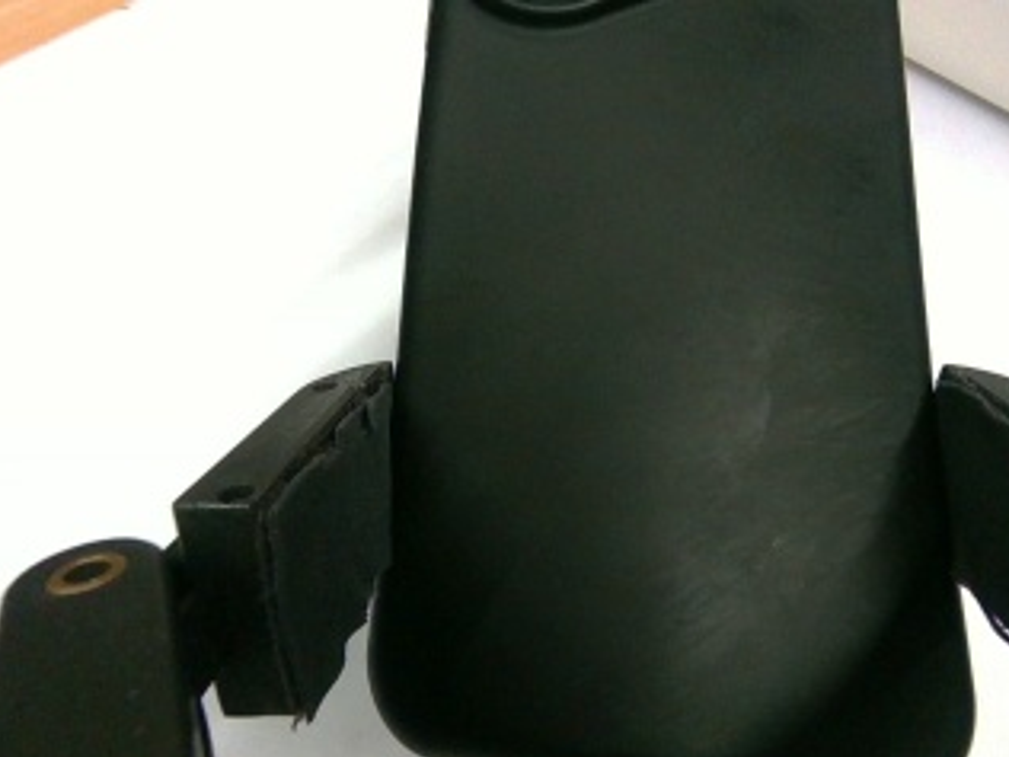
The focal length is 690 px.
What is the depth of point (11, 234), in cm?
19.9
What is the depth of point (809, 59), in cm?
9.8
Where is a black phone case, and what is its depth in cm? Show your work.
Pixel: (665, 598)
Edges: (397, 381), (927, 381)
Apparent size = 927 - 397 = 530 px
Actual size ≈ 6.6 cm
Distance = focal length · actual size / apparent size = 690 · 6.6 / 530 = 8.6 cm
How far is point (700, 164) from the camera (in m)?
0.093
